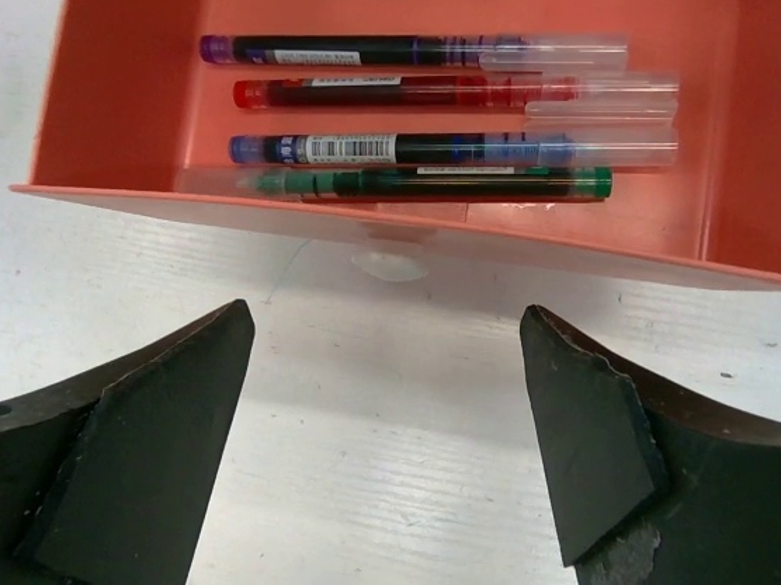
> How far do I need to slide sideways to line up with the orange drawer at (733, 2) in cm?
10.3 to the right
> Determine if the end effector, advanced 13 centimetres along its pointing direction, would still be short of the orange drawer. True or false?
False.
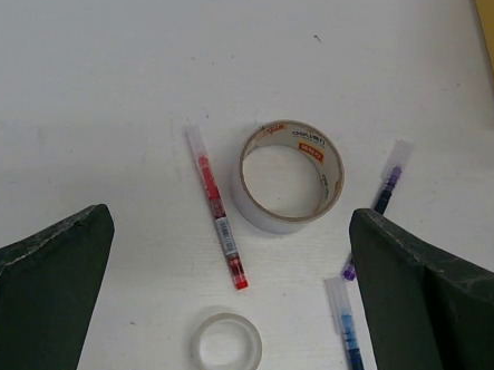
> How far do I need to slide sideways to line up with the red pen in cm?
1.3 to the left
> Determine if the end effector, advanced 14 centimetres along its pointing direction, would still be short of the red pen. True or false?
False.
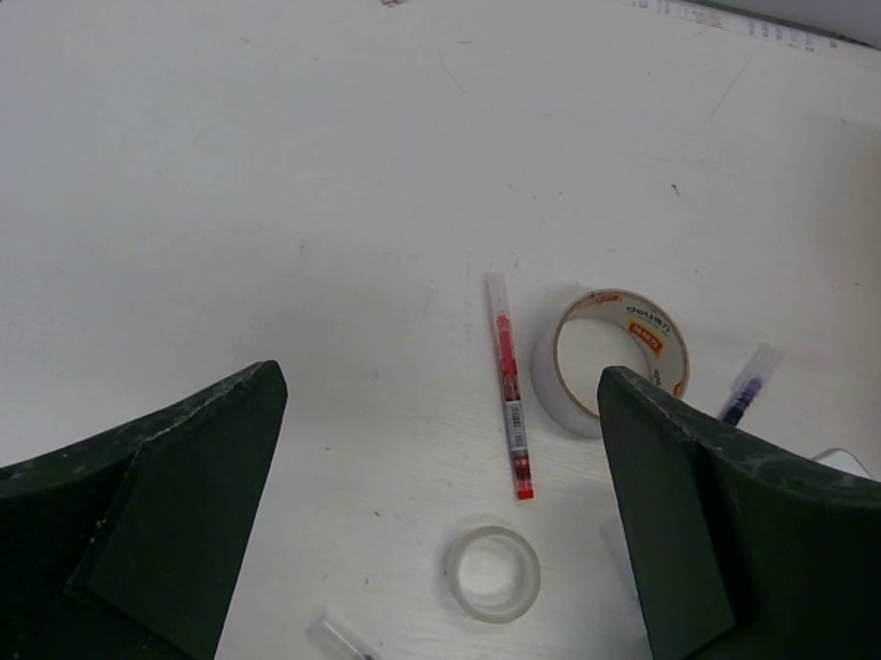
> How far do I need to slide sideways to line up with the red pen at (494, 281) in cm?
2.7 to the right
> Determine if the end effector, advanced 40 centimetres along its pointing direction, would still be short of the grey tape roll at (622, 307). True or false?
False.
